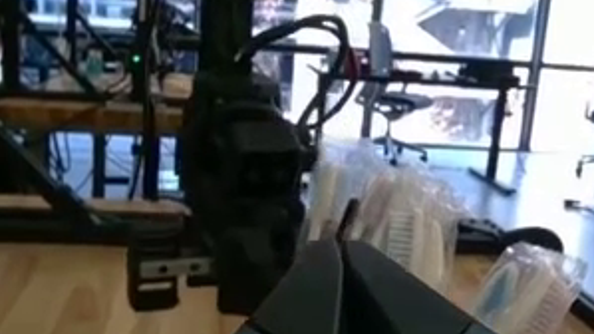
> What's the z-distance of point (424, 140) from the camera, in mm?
It's about 4620 mm away.
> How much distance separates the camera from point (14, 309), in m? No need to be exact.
I'd estimate 0.56 m.
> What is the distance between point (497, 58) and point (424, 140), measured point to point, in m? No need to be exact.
My estimate is 0.81 m.
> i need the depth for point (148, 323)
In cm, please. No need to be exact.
56 cm from the camera.
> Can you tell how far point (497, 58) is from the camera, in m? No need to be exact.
Estimated at 4.70 m.
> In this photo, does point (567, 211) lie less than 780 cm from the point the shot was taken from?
Yes
